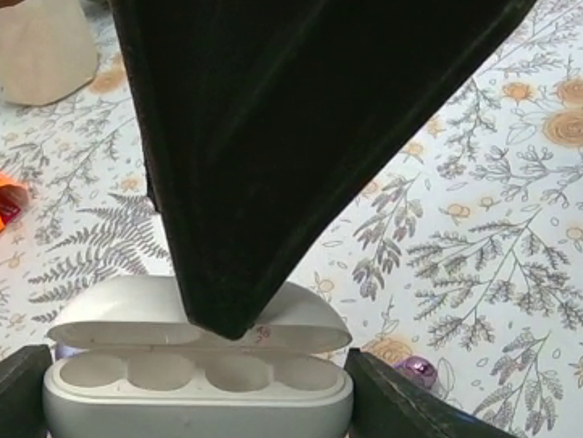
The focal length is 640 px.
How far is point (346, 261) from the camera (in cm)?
40.1
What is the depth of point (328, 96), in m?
0.101
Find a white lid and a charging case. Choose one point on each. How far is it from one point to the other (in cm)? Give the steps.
White lid: at (126, 309), depth ≈ 14.1 cm
Charging case: at (159, 401), depth ≈ 12.6 cm
Difference in the image plane ≈ 2.0 cm
Depth difference = 14.1 − 12.6 = 1.5 cm
Total distance = √(difference in the image plane² + depth difference²) = √(2.0² + 1.5²) = 2.5 cm
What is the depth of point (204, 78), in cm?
10.1
